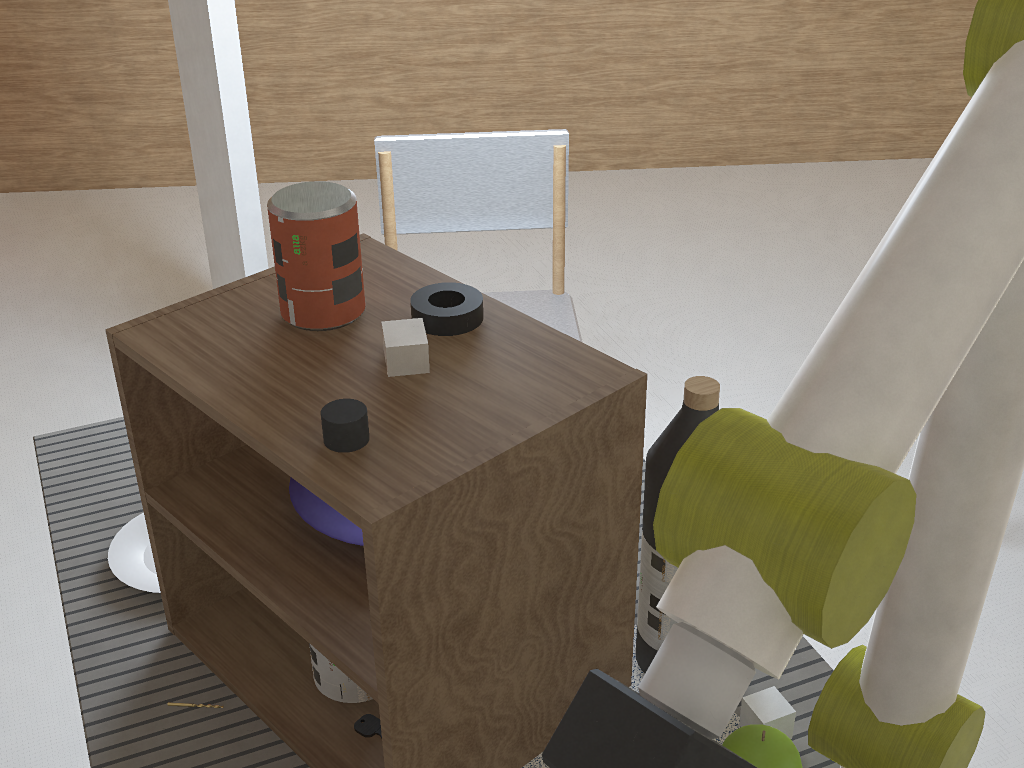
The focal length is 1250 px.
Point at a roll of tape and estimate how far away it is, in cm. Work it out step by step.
Location: (448, 308)
Endpoints: (411, 310), (482, 307)
Apparent span = sqrt((482 - 411)^2 + (310 - 307)^2) = 71 px
Actual span: about 6.0 cm
Depth = focal length * actual span / apparent span = 1250 * 6.0 / 71 = 105.6 cm
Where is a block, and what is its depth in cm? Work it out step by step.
Location: (405, 347)
Endpoints: (384, 349), (427, 345)
Apparent span = sqrt((427 - 384)^2 + (349 - 345)^2) = 43 px
Actual span: about 3.4 cm
Depth = focal length * actual span / apparent span = 1250 * 3.4 / 43 = 98.8 cm
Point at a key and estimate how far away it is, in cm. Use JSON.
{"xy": [368, 726], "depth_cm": 112.7}
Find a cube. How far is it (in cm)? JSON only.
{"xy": [768, 711], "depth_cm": 111.1}
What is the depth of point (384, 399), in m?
0.977
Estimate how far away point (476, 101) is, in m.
4.565
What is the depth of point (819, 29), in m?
4.511
